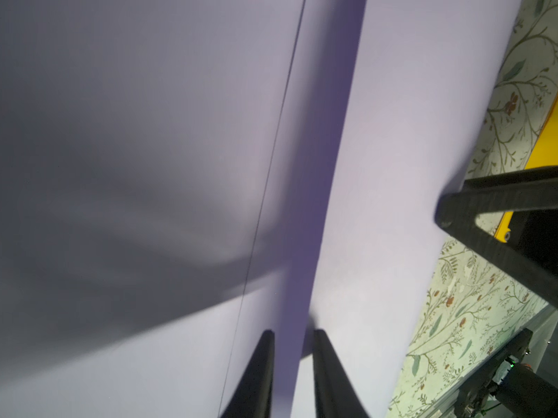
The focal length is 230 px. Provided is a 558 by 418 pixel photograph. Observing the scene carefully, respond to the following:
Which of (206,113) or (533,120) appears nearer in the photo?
(206,113)

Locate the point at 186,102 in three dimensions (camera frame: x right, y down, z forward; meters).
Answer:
(-0.029, -0.032, 0.076)

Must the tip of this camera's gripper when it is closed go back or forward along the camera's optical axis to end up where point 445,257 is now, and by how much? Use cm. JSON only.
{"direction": "forward", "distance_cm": 10.2}

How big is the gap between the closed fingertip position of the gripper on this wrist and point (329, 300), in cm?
2.2

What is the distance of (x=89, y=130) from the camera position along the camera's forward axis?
0.07 m

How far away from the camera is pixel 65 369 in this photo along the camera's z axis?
0.285 ft

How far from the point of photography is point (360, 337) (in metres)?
0.11

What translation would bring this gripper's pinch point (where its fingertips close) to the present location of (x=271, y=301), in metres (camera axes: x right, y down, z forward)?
(-0.009, -0.008, 0.019)

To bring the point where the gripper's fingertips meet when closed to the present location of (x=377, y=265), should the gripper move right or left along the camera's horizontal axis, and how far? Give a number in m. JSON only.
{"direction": "right", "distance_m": 0.038}

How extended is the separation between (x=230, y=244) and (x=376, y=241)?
61 mm

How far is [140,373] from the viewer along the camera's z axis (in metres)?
0.10

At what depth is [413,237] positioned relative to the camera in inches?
4.11

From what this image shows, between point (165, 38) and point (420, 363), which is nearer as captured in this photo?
point (165, 38)

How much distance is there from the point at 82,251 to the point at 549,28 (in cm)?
31.9

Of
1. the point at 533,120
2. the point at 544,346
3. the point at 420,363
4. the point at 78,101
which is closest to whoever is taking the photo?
the point at 78,101

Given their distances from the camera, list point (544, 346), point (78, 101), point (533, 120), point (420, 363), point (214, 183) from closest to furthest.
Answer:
point (78, 101), point (214, 183), point (533, 120), point (420, 363), point (544, 346)

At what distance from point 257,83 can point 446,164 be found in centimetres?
8.5

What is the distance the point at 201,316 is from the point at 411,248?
0.326 ft

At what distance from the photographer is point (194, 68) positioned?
0.243ft

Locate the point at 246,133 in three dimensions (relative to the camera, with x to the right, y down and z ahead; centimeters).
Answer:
(-1.2, -2.5, 8.5)

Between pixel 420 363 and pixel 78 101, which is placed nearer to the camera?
pixel 78 101

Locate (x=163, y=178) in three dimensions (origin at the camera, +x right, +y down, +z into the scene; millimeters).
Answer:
(-39, -10, 81)

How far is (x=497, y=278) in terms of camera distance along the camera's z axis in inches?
10.33

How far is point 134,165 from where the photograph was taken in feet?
0.25

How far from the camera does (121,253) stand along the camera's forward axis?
3.29 inches

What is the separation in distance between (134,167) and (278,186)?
0.05m

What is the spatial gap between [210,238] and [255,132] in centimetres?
4.2
